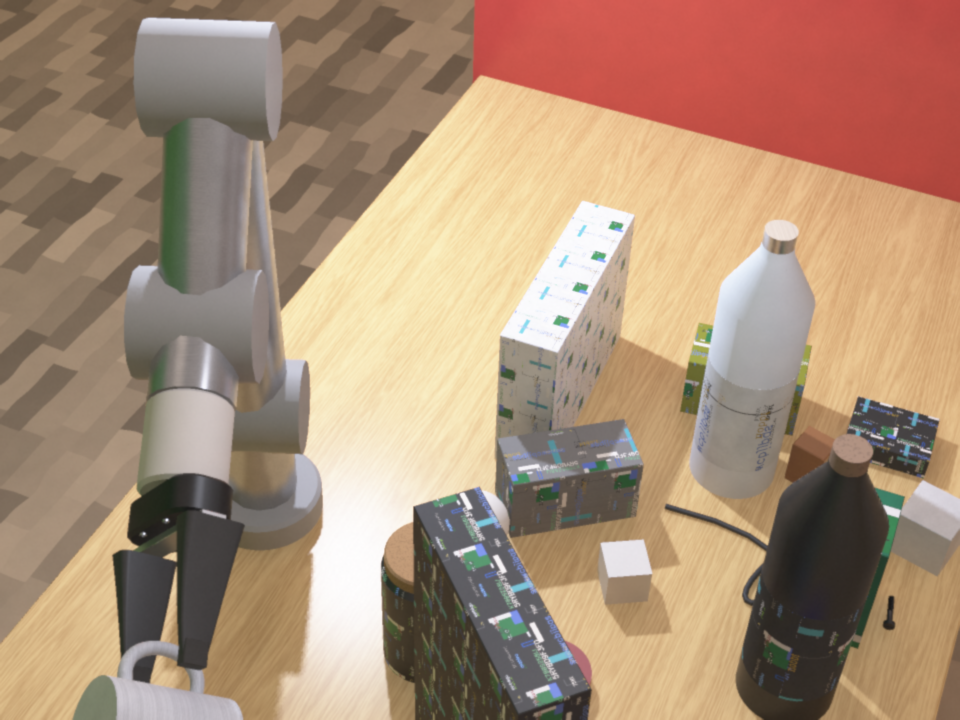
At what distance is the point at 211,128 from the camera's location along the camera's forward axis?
1072 millimetres

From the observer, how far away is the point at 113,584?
1384mm

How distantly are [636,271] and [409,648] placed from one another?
0.640m

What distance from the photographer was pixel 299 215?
3085 mm

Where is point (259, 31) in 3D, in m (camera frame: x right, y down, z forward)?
(-0.161, -0.240, 1.068)

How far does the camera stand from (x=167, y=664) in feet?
4.330

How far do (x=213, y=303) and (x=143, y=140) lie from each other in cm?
229.2

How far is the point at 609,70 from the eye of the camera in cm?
195.2

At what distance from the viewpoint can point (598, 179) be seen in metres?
1.874

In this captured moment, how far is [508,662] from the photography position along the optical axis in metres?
0.969

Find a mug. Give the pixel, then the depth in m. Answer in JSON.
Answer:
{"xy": [151, 698], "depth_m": 0.958}

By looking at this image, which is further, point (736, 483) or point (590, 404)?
point (590, 404)

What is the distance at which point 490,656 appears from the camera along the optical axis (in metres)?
0.973

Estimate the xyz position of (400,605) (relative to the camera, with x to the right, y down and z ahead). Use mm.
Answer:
(-67, 208, 1235)

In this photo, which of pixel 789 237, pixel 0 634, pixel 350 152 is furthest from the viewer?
pixel 350 152

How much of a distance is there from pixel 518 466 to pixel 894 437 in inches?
16.14

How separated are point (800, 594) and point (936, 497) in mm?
314

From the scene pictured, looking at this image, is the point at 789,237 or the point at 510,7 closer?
the point at 789,237
